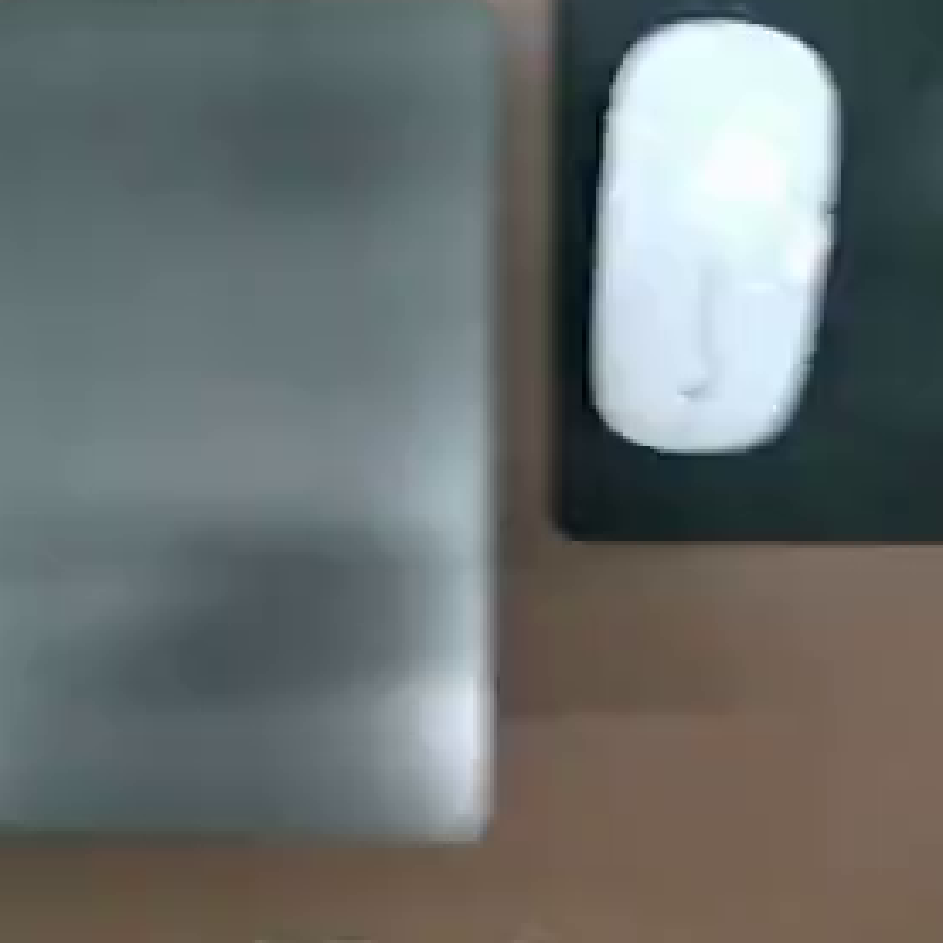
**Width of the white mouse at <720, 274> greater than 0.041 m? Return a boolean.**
True

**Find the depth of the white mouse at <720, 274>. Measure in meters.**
Roughly 0.337 m

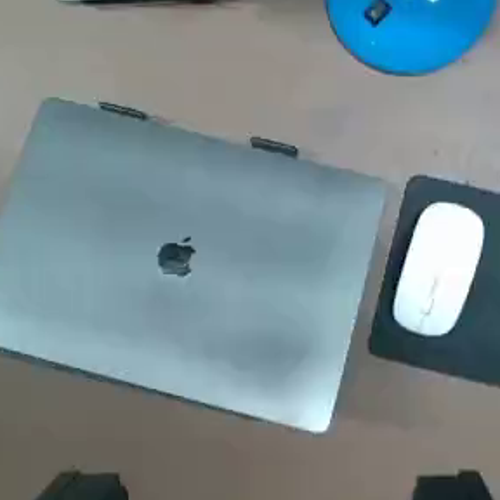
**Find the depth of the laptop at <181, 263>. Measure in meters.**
Roughly 0.539 m

